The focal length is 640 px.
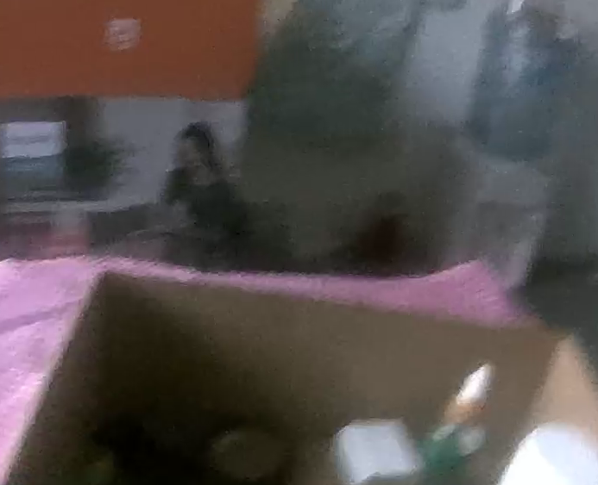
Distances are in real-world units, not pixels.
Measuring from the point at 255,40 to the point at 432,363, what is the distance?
0.732 m

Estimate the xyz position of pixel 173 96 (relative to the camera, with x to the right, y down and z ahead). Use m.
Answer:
(-0.195, -0.237, 1.010)

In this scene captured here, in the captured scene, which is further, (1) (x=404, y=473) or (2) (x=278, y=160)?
(2) (x=278, y=160)

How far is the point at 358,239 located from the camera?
1.853 meters

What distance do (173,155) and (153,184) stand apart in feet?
0.203

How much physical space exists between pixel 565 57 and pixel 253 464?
148.2 cm

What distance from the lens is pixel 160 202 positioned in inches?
42.88

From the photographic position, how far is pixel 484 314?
24.33 inches

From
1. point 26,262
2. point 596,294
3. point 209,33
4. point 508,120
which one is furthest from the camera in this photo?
point 596,294

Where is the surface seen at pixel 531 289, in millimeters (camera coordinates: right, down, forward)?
(688, 119, 1819)

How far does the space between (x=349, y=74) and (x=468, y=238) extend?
53.8 centimetres

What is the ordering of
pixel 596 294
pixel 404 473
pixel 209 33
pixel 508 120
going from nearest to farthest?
pixel 404 473 < pixel 209 33 < pixel 508 120 < pixel 596 294

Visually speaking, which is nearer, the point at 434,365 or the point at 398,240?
the point at 434,365

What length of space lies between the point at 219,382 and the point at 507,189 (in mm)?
1407

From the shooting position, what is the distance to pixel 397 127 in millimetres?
1777

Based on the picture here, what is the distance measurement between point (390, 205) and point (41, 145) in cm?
102.2

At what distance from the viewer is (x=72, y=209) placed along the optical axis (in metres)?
1.045

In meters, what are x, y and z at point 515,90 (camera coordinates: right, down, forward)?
(0.555, -0.398, 1.564)

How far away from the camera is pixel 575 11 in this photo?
169.1 cm

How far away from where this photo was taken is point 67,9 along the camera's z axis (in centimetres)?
88.1

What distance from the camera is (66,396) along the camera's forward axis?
30.3cm

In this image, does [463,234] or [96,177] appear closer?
[96,177]

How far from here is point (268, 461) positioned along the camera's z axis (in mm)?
382
